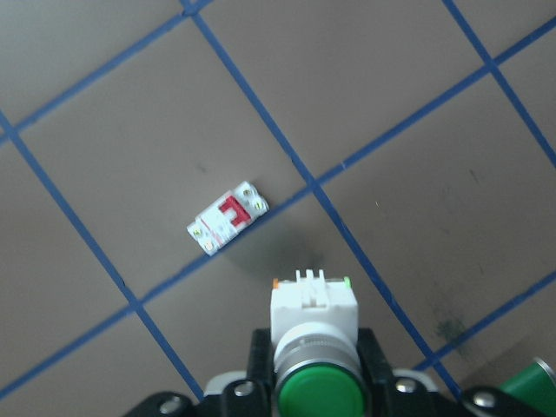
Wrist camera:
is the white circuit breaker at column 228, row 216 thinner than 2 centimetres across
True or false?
false
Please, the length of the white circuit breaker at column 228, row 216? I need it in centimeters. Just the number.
8.0
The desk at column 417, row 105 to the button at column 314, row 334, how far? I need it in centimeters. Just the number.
37.9
